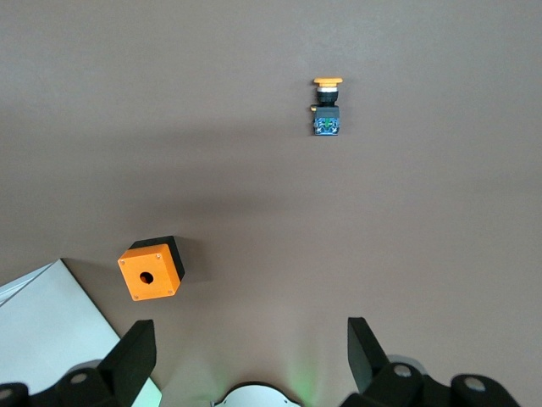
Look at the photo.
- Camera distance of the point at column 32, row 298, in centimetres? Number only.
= 48.7
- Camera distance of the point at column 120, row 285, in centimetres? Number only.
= 58.7
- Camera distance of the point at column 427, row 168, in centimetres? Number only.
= 50.0
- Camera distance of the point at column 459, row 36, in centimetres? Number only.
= 43.7
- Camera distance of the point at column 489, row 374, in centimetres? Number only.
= 63.6
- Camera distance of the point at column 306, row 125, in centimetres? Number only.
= 48.4
